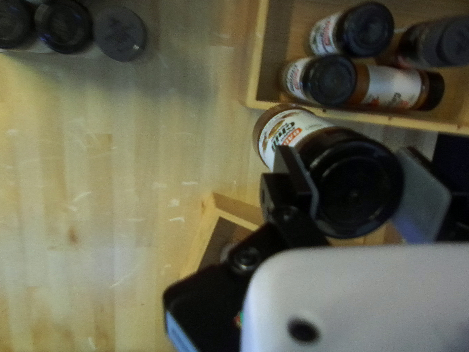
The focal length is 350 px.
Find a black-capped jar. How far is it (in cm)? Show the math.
Position in the image: (444, 42)
Edge pixels: (430, 21), (434, 67)
Size in the image = √((434 - 430)² + (67 - 21)²) = 46 px
Real size ≈ 4.1 cm
Depth = focal length · real size / size in the image = 350 · 4.1 / 46 = 31.2 cm
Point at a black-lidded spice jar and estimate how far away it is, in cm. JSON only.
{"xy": [352, 33], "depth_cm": 29.9}
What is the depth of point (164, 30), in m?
0.40
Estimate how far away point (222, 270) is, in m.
0.11
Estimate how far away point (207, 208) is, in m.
0.44
